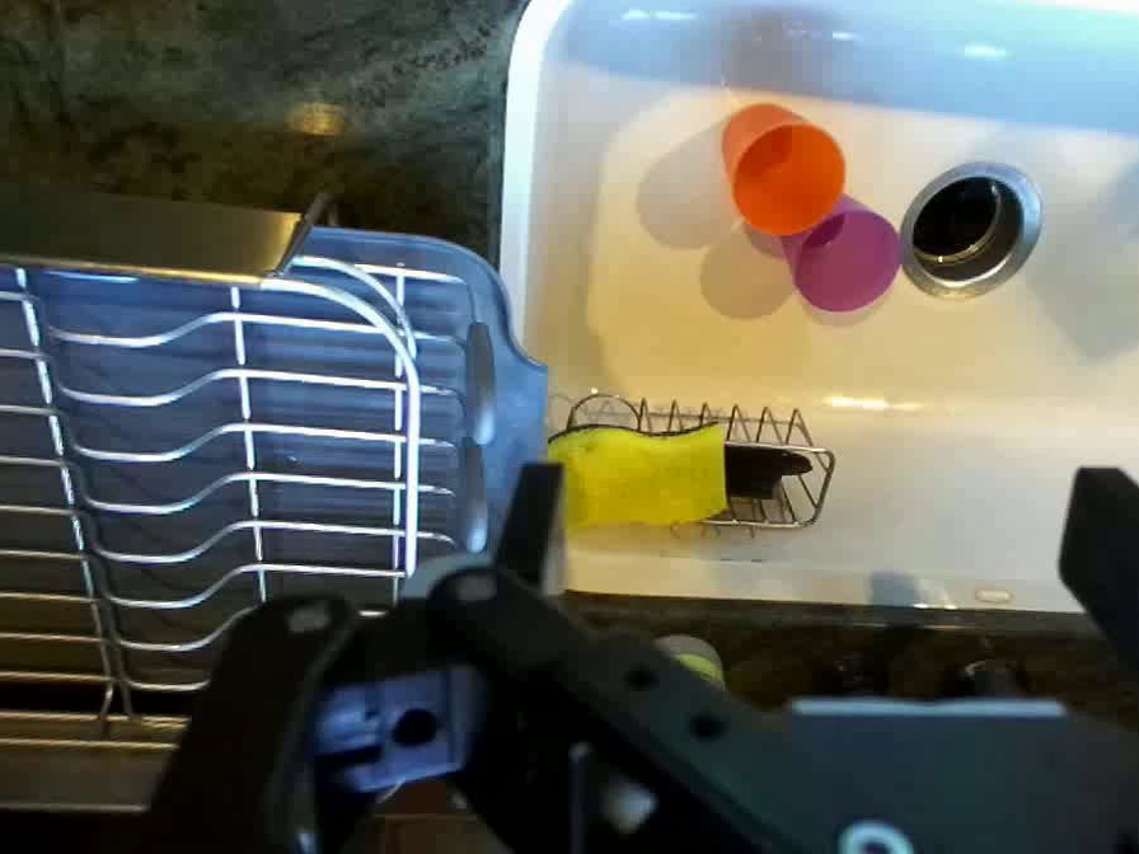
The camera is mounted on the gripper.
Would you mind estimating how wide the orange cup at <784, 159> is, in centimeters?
7.5 cm
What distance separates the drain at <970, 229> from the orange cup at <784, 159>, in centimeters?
18.0 cm
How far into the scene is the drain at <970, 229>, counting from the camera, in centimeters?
70.8 cm
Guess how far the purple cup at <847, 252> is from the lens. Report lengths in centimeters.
64.7 cm
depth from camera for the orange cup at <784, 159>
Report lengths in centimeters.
62.3 cm
